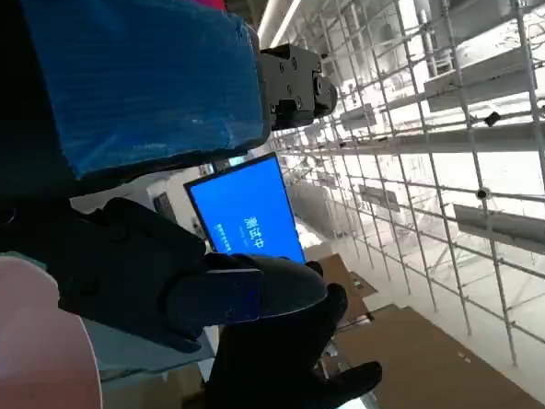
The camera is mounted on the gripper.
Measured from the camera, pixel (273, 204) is 1.21 m away.
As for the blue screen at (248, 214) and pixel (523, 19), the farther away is pixel (523, 19).
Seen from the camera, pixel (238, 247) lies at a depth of 1.20 m.
